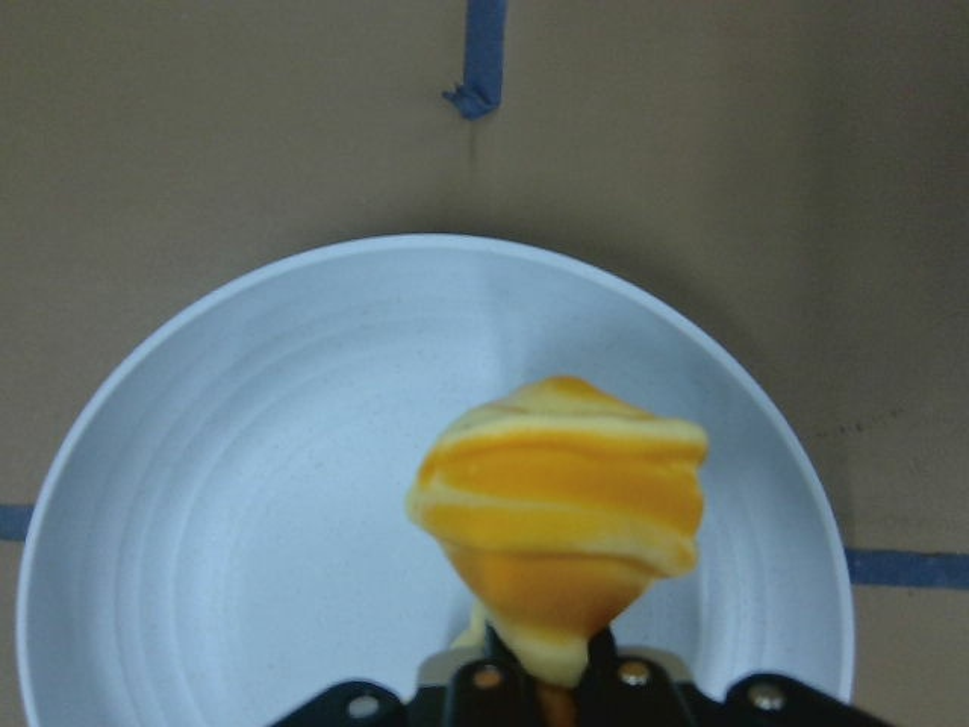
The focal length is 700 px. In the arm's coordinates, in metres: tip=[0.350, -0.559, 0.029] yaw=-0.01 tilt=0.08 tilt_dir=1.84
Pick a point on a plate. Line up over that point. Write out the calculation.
Plate: at (227, 561)
Spot straight below the gripper: (539, 617)
Gap right in the image ≈ -0.084 m
Gap up in the image ≈ 0.005 m
Image right, in the arm's axes = (cos(yaw), sin(yaw)) = (cos(-0.01), sin(-0.01)) = (1.000, -0.010)
Image up, in the arm's axes = (-sin(yaw), cos(yaw)) = (0.010, 1.000)
Move = gap right × image right + gap up × image up = -0.084 × (1.000, -0.010) + 0.005 × (0.010, 1.000) = (-0.084, 0.006) m
Goal = tip + move = (0.350, -0.559) + (-0.084, 0.006) = (0.266, -0.553) m
Length of the move = √((-0.084)² + 0.006²) = 0.084 m
Lined up before moving (within 0.02 m)? 0.084 ≥ 0.02, so no
